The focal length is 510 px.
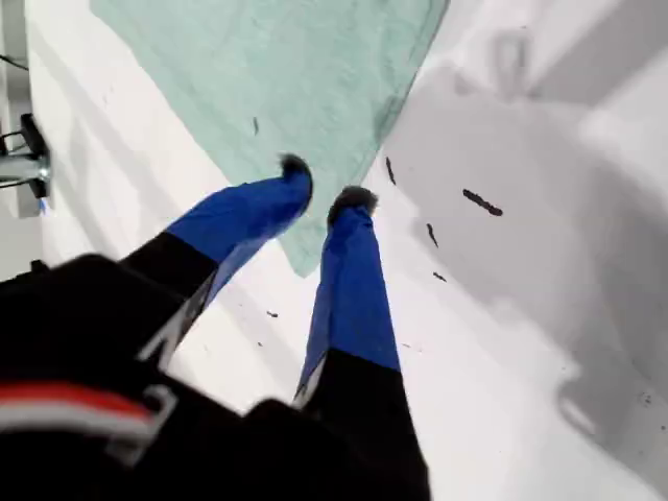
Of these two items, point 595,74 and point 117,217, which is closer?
point 595,74

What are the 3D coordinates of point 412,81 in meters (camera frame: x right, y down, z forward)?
(0.032, -0.066, 0.201)

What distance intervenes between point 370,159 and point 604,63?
0.328 ft

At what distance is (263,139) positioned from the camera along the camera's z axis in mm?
273

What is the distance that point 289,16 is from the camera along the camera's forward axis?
0.736 feet

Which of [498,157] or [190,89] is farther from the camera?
[190,89]

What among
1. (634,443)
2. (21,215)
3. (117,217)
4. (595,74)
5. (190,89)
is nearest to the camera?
(595,74)

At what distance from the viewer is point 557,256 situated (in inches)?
7.47

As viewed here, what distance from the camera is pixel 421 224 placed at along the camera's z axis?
0.228m

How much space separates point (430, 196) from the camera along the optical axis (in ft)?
0.718

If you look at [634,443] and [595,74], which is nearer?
[595,74]

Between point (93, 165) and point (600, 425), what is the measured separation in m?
0.462

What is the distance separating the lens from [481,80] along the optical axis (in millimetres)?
184

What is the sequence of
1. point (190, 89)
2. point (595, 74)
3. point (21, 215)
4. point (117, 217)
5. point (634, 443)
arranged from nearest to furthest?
point (595, 74) < point (634, 443) < point (190, 89) < point (117, 217) < point (21, 215)

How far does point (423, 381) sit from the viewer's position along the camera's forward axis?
0.269 meters

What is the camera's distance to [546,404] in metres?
0.220

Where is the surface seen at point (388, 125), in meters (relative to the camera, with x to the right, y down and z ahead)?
(0.025, -0.053, 0.217)

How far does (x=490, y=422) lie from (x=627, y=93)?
0.160 m

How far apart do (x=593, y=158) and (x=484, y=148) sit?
3.8 cm

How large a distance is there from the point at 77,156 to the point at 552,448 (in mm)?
487

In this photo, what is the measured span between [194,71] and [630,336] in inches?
10.02

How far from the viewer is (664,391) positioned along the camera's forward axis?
18.1 cm

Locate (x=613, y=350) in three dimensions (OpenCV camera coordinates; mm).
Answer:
(104, 37, 189)
